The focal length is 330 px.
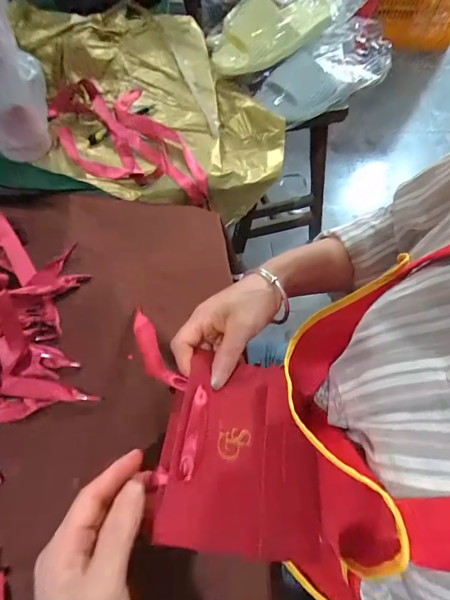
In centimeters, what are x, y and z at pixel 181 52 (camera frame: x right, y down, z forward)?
(-8.1, -46.8, 63.0)

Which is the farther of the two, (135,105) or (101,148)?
(135,105)

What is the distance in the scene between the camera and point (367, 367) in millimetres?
204

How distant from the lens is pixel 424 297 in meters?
0.187

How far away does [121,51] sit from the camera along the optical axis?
58.0 centimetres

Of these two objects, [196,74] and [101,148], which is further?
[196,74]

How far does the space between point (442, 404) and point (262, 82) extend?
684 mm

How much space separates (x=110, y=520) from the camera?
0.666 feet

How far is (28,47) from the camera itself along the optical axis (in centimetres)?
53.5

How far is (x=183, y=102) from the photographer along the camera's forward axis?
0.560 metres

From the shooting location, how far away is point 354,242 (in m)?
0.327

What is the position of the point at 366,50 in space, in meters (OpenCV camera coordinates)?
(0.303, -0.538, 0.718)

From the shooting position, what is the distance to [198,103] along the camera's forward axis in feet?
1.858

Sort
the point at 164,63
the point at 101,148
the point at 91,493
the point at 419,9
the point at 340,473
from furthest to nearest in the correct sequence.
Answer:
the point at 419,9, the point at 164,63, the point at 101,148, the point at 340,473, the point at 91,493

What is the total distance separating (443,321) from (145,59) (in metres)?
0.680

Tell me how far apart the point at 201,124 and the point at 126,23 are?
1.000 feet

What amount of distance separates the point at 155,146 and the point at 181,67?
0.211 metres

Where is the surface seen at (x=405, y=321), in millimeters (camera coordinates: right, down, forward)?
(103, 12, 190)

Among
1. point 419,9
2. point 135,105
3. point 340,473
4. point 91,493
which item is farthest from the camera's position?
point 419,9

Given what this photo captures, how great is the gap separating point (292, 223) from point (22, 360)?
2.698 feet

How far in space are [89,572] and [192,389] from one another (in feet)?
0.394

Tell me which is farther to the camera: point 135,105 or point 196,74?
point 196,74

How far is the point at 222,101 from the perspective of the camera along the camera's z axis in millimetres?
637
